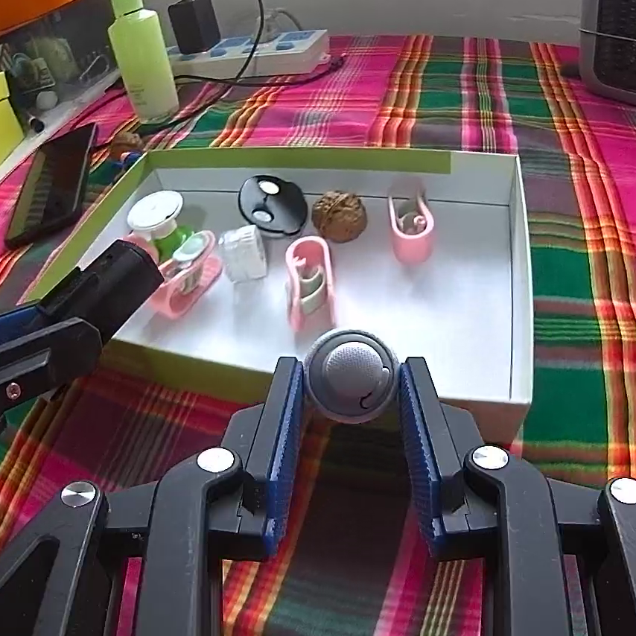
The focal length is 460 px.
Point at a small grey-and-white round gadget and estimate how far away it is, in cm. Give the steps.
Location: (351, 374)
Edges: (351, 329), (351, 424)
Span in pixels = 424 - 329 = 95 px
Physical span ≈ 2.5 cm
Distance from the camera = focal length · physical span / span in pixels = 460 · 2.5 / 95 = 12.1 cm
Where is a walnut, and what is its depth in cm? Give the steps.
Location: (340, 216)
Edges: (311, 217), (367, 217)
Span in pixels = 367 - 311 = 56 px
Physical span ≈ 2.9 cm
Distance from the camera = focal length · physical span / span in pixels = 460 · 2.9 / 56 = 23.8 cm
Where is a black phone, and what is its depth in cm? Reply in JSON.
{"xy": [56, 186], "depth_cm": 33.0}
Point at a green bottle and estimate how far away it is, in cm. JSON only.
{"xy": [141, 48], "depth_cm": 36.0}
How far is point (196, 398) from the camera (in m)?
0.191
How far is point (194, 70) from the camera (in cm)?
46.4
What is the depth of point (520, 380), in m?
0.153
